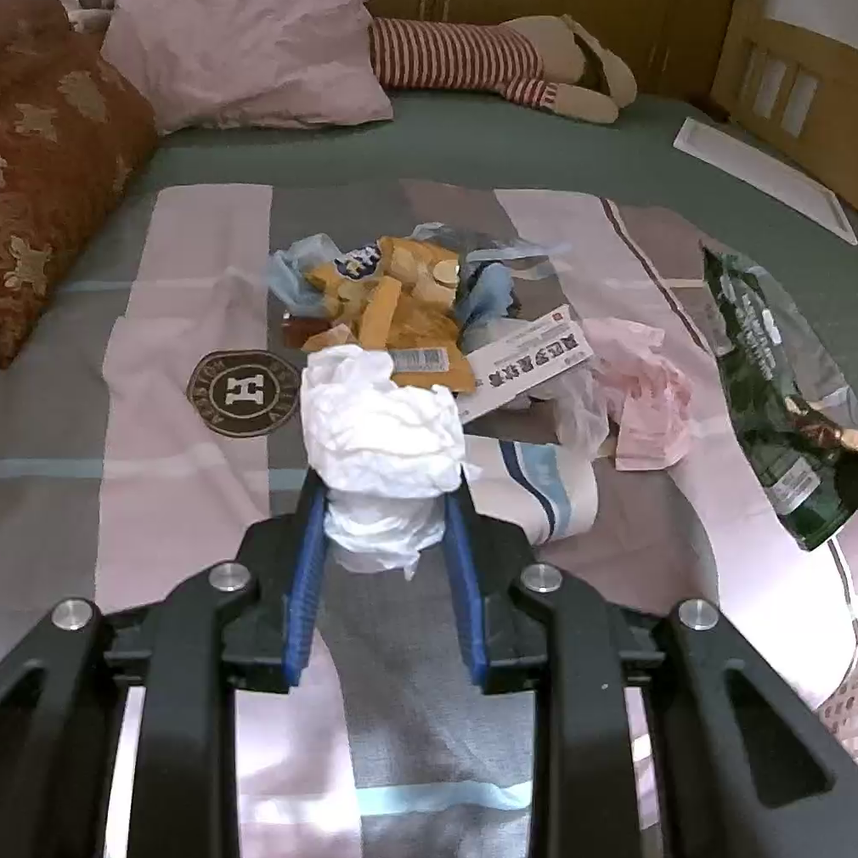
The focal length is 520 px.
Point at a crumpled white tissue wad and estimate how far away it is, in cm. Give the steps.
Position in the image: (377, 424)
Endpoints: (312, 468), (464, 448)
Apparent span = √((464 − 312)² + (468 − 448)²) = 153 px
Real span ≈ 3.3 cm
Depth = focal length × real span ÷ apparent span = 520 × 3.3 ÷ 153 = 11.2 cm
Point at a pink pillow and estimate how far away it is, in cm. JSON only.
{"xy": [241, 41], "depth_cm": 70.2}
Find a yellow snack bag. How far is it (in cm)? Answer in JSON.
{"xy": [386, 304], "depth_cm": 31.9}
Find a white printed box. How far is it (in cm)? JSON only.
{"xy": [527, 359], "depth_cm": 31.0}
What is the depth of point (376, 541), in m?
0.104
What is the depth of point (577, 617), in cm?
6.3
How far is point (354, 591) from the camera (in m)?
0.260
